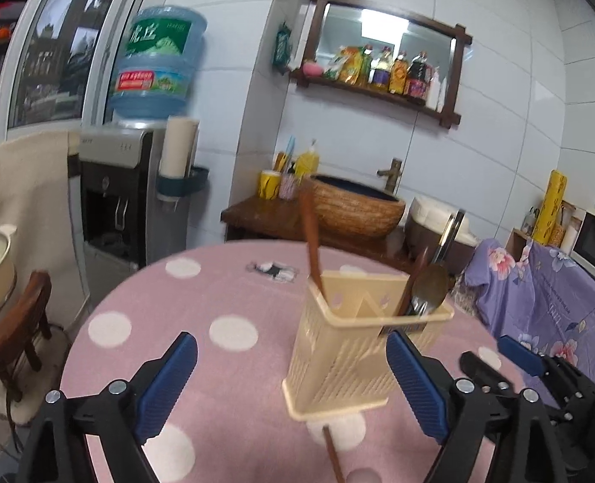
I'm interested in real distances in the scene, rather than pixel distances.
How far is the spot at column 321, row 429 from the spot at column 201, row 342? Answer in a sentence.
As the crow flies, the spot at column 321, row 429 to the spot at column 201, row 342 is 191 millimetres.

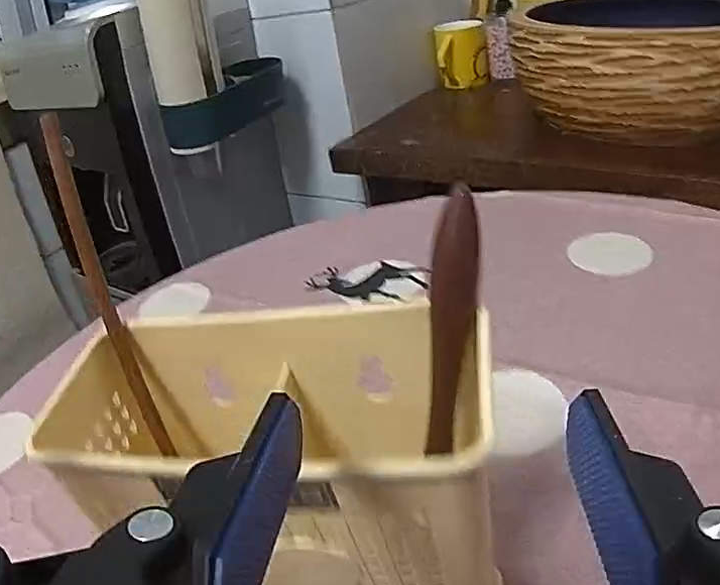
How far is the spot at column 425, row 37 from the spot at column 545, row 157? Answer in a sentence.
As the crow flies, the spot at column 425, row 37 to the spot at column 545, row 157 is 417 millimetres.

